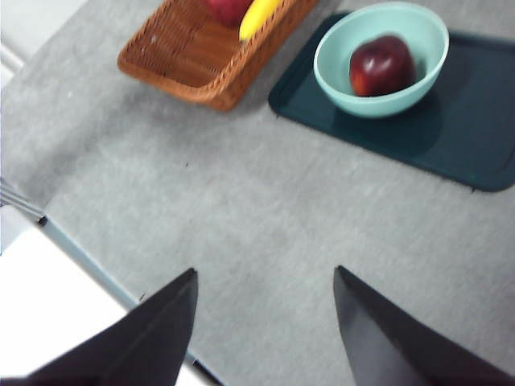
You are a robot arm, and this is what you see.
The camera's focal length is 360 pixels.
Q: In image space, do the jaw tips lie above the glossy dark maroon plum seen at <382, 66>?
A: No.
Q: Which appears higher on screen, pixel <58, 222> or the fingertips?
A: Pixel <58, 222> is higher in the photo.
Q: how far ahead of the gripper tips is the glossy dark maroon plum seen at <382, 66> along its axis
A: About 9.9 in, forward only.
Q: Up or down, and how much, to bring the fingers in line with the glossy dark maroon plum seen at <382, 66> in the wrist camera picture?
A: I'd say 2.3 in up.
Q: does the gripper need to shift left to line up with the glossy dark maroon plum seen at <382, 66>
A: No
